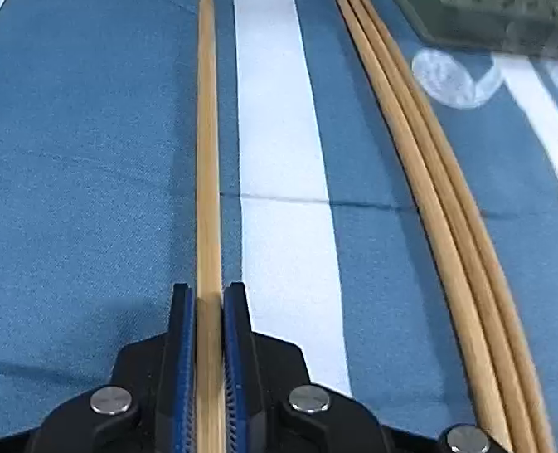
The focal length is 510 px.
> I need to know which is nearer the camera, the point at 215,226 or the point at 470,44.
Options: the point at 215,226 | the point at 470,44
the point at 215,226
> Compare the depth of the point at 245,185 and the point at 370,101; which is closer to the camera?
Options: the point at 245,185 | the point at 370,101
the point at 245,185
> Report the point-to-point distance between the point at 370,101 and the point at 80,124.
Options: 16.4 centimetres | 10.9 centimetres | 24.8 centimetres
10.9 centimetres
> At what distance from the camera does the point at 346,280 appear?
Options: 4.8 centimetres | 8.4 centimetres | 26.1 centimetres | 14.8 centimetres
14.8 centimetres
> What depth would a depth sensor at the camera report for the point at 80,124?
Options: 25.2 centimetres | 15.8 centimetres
15.8 centimetres
